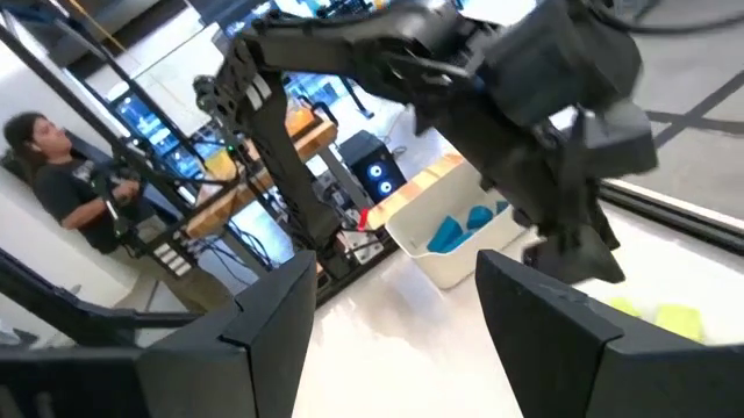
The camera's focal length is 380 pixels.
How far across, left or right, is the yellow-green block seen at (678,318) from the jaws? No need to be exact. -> From here, 0.26 m right.
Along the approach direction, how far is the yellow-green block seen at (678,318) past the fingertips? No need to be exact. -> 0.18 m forward.
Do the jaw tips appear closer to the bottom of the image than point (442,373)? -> No.
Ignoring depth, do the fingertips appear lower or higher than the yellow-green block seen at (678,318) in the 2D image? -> The fingertips are higher in the 2D image.
